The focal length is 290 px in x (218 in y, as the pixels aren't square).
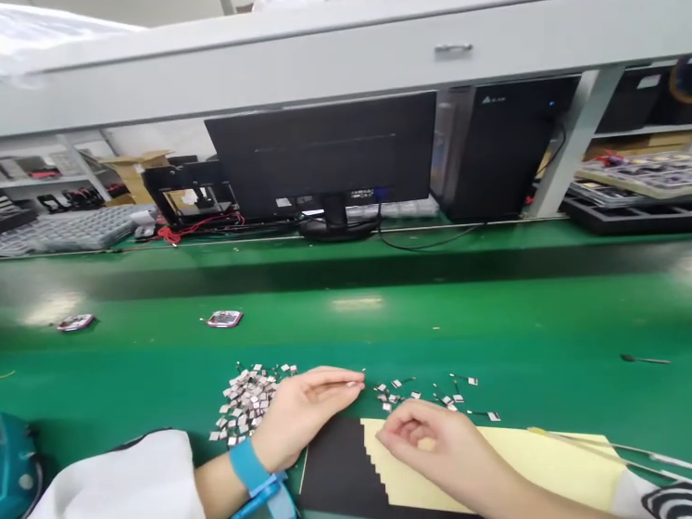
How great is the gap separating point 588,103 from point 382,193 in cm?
39.1

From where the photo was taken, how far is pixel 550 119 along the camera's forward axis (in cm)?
54.3

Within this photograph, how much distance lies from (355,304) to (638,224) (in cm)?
59.8

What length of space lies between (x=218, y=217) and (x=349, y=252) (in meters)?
0.377

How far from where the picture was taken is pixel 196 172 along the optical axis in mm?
669

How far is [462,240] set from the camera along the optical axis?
0.637m

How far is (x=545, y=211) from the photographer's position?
68.2 centimetres

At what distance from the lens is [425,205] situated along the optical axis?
28.74 inches

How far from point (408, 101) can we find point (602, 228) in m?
0.503

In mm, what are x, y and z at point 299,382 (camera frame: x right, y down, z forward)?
(-46, 158, 277)

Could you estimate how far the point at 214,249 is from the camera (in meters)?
0.673

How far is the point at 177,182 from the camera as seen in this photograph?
2.204 ft

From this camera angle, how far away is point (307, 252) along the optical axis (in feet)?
2.062

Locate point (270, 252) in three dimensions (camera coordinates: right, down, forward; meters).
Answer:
(-0.170, -0.020, 0.632)

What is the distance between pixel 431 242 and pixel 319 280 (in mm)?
268

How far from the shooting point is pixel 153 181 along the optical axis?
0.666 m

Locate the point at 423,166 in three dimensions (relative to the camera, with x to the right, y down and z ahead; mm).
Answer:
(167, -266, 630)
